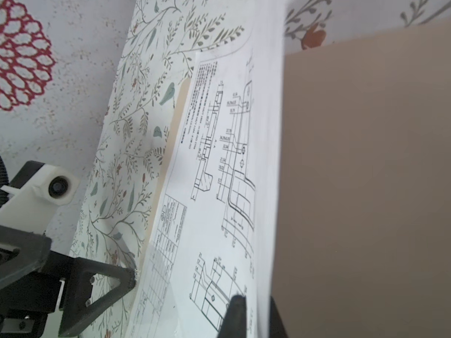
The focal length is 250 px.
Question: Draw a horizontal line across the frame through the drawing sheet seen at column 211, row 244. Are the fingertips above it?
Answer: No.

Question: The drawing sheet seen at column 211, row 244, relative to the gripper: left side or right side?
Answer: Left.

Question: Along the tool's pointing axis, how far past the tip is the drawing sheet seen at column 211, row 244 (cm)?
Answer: Approximately 6.7 cm.

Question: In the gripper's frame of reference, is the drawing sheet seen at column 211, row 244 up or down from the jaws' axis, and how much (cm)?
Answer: Down by 3.1 cm.

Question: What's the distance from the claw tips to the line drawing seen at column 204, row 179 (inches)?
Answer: Approximately 4.3 in.

